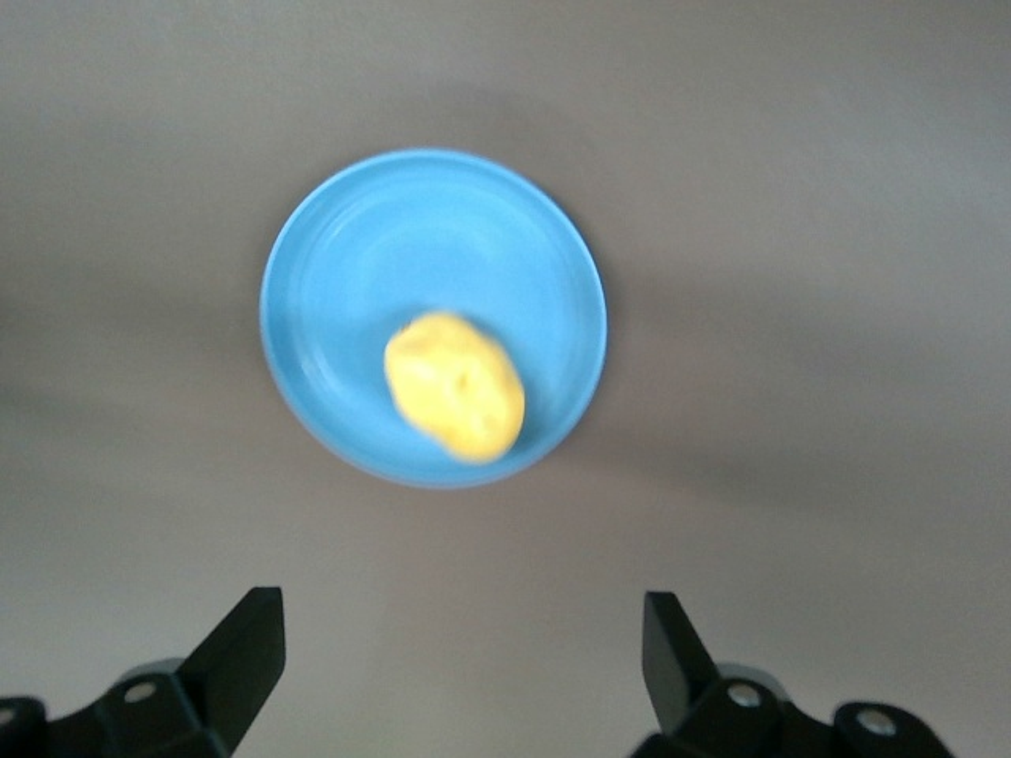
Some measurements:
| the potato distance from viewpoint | 33.1 cm |
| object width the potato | 8.8 cm |
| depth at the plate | 35.0 cm |
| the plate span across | 19.8 cm |
